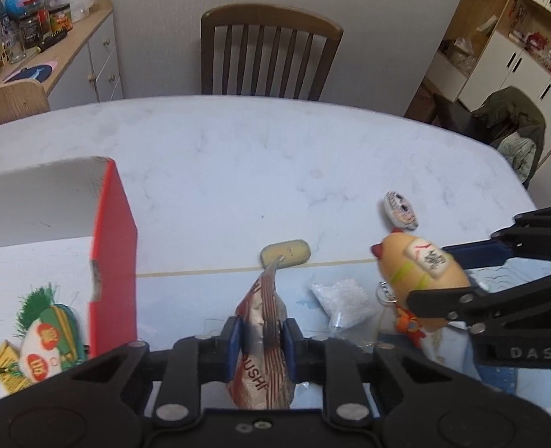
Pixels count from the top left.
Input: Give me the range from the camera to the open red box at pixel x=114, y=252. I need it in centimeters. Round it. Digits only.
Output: 21
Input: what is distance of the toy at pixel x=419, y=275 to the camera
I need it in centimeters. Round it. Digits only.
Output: 18
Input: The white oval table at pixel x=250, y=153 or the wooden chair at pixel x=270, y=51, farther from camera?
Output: wooden chair
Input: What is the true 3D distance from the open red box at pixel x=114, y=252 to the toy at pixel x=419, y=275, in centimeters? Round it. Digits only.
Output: 22
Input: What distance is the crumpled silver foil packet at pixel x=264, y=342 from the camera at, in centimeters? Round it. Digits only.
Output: 14
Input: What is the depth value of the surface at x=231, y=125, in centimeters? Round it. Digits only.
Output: 44
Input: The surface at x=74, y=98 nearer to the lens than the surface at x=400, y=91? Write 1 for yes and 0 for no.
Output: 1
